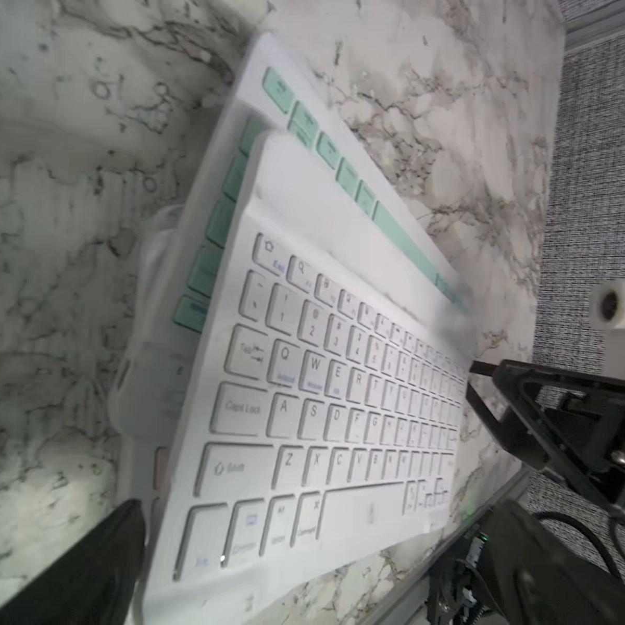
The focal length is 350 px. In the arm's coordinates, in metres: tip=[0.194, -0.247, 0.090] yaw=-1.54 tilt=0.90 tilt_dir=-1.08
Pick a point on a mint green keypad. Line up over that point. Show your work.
Mint green keypad: at (275, 87)
Where the gripper would land: (271, 490)
Error right in the image ~ 0.025 m
Error up in the image ~ 0.123 m
Image right, in the arm's axes = (cos(yaw), sin(yaw)) = (cos(-1.54), sin(-1.54)) = (0.031, -1.000)
Image up, in the arm's axes = (-sin(yaw), cos(yaw)) = (1.000, 0.031)
Move = error right * image right + error up * image up = 0.025 * (0.031, -1.000) + 0.123 * (1.000, 0.031) = (0.124, -0.021) m
Goal = tip + move = (0.194, -0.247) + (0.124, -0.021) = (0.318, -0.268) m
Length of the move = sqrt(0.124**2 + (-0.021)**2) = 0.126 m
Already lined up (within 0.02 m)? 0.126 >= 0.02, so no
